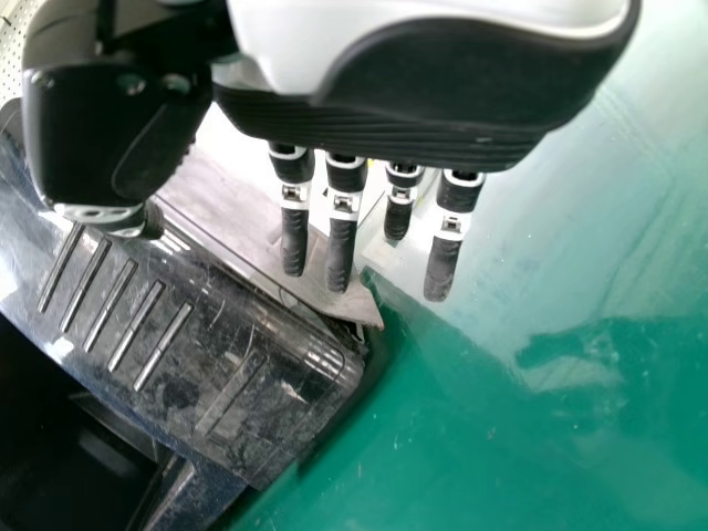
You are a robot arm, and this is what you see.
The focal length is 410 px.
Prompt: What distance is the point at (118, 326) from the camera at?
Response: Approximately 18.4 cm

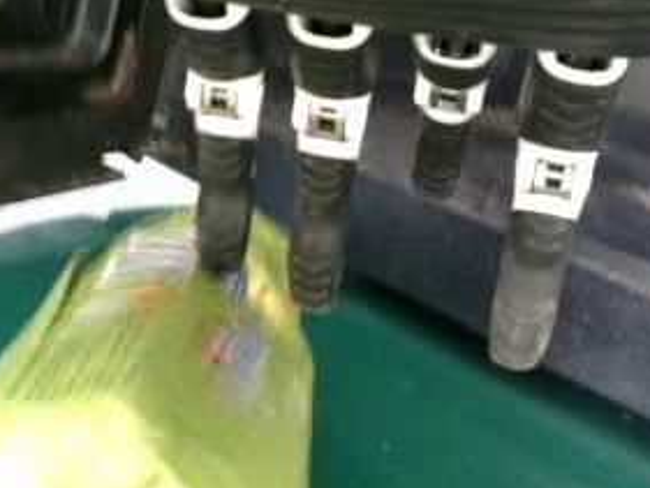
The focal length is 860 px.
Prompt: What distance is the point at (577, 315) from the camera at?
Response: Approximately 24.7 cm

